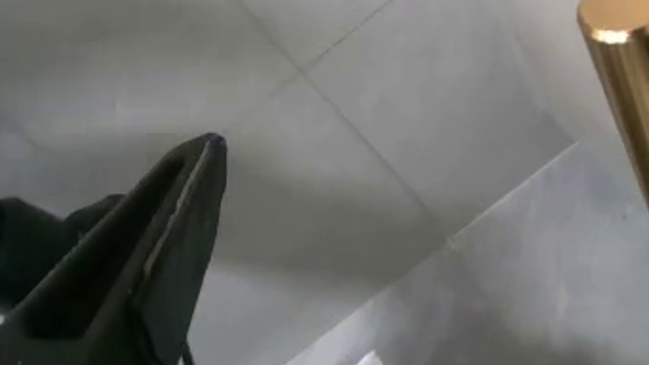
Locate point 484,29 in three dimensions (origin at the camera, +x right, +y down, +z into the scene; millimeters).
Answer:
(183, -176, 692)

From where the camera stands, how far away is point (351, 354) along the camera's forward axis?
1057 mm

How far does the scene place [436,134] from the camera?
0.789m

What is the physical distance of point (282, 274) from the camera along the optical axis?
92.4 cm

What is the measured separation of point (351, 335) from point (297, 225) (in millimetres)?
272

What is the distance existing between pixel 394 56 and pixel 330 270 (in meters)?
0.376

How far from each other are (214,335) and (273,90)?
1.417 feet

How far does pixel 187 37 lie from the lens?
651 millimetres

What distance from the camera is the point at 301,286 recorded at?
95.1cm

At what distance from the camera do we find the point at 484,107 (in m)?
0.772

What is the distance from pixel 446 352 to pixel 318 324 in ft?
0.698

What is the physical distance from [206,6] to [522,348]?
2.153 ft

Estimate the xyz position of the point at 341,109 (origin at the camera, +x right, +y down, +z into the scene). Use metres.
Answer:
(0.022, -0.087, 0.740)

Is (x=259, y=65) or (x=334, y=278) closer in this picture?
(x=259, y=65)

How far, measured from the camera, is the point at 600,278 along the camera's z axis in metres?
0.869

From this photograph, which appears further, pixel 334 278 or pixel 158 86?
pixel 334 278

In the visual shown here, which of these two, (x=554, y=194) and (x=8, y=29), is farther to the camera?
(x=554, y=194)

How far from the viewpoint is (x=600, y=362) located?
826 millimetres

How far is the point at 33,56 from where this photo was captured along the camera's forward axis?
25.14 inches

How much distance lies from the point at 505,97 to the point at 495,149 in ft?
0.284

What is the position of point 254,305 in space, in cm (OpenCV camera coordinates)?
(-10.0, 18.2, 95.2)
